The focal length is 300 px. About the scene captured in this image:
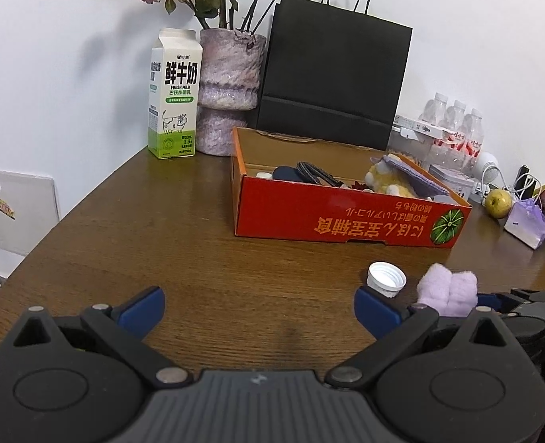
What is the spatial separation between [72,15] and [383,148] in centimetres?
78.9

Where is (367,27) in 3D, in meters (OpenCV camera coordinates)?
(0.177, -0.349, 0.435)

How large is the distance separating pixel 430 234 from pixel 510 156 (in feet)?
2.001

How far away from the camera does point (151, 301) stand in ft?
0.387

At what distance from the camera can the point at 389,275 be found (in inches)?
10.94

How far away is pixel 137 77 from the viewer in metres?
0.567

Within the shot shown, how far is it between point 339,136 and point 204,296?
412 millimetres

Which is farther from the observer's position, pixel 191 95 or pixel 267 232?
pixel 191 95

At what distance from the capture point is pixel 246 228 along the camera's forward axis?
12.48 inches

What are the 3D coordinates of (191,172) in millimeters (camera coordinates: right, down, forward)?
(-130, -78, 458)

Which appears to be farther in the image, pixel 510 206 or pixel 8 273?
pixel 8 273

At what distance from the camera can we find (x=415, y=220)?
345 mm

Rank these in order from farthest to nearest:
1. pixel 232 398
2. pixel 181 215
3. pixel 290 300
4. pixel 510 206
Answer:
pixel 510 206 > pixel 181 215 > pixel 290 300 > pixel 232 398

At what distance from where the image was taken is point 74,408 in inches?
1.56

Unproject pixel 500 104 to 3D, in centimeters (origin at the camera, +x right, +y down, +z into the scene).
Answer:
(62.7, -31.3, 58.6)

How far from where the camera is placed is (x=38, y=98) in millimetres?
561

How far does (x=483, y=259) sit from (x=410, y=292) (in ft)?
0.689

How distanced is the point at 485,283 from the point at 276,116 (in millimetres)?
437

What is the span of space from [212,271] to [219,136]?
33.6cm

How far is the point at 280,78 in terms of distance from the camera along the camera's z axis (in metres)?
0.484

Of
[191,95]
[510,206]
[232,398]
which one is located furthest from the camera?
[510,206]

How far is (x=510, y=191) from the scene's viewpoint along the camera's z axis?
631mm

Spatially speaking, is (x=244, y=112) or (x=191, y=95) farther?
(x=244, y=112)
